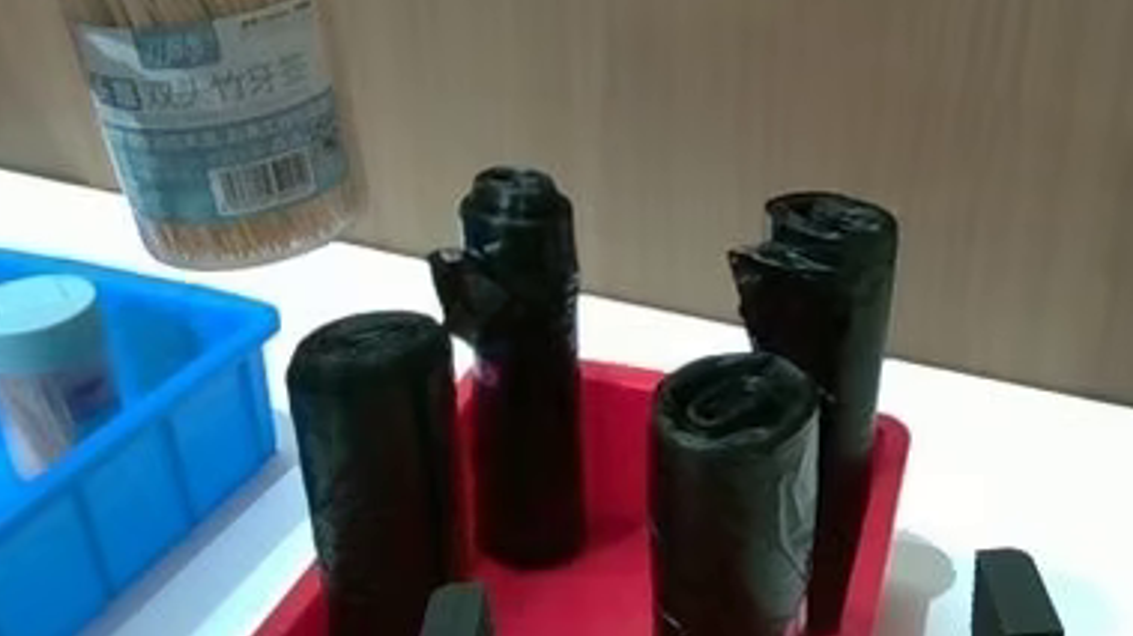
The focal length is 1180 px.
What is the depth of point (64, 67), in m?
0.754
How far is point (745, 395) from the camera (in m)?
0.306
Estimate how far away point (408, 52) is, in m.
0.659
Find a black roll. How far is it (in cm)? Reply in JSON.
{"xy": [733, 416], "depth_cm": 29.8}
